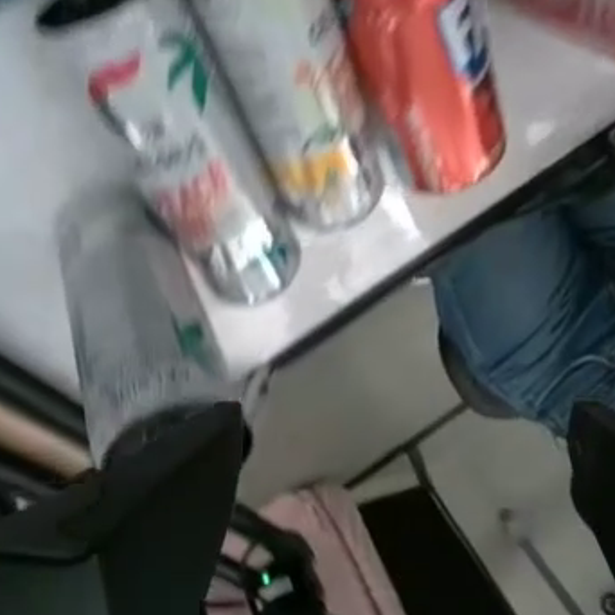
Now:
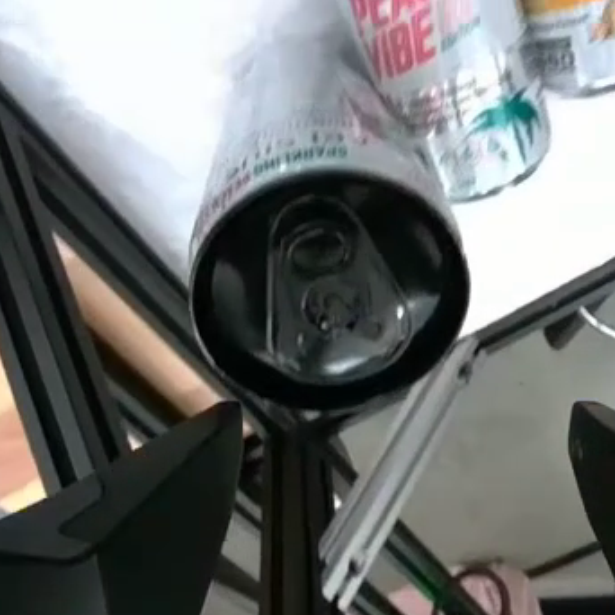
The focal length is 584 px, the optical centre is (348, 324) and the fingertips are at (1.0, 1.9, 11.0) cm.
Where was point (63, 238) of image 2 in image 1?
out of view
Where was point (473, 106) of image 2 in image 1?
[243, 254]
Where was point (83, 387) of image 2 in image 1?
out of view
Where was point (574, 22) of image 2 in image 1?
[304, 199]
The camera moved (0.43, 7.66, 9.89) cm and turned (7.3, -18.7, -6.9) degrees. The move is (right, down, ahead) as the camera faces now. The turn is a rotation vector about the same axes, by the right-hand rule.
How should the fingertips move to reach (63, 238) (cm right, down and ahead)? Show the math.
Same point in image 1: out of view, so can't triangulate
Estimated depth: about 25.0 cm
Right of the camera = (x - centre x) * depth / focal length = (63 - 348) * 25.0 / 584 = -12.2 cm
Down from the camera = (y - centre y) * depth / focal length = (238 - 324) * 25.0 / 584 = -3.7 cm
From the fingertips = (right, down, depth) - fingertips = (-12.2, -3.7, 25.0) - (1.0, 1.9, 11.0) = (-13.2, -5.6, 14.0) cm
Would the fingertips close on that exact spot? no
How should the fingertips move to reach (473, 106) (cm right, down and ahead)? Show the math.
Same point in image 1: (243, 254)
Lens distortion: small
Without the rotation = (243, 254) rotated by (-7.3, 18.7, 6.9) degrees = (440, 329)
Shift in y = 329 - 106 = 223 px
Pixels from centre = 329 - 324 = 5 px
Depth = (focal length * move down - pixels from centre * move ahead) / shift = (584 * 7.66 - 5 * 9.89) / 223 = (4473.44 - 49.45) / 223 = 4423.99 / 223 = 19.8 cm
Right of the camera = (x - centre x) * depth / focal length = (473 - 348) * 19.8 / 584 = 4.2 cm
Down from the camera = (y - centre y) * depth / focal length = (106 - 324) * 19.8 / 584 = -7.4 cm
From the fingertips = (right, down, depth) - fingertips = (4.2, -7.4, 19.8) - (1.0, 1.9, 11.0) = (3.2, -9.3, 8.8) cm
Would the fingertips close on that exact spot? no
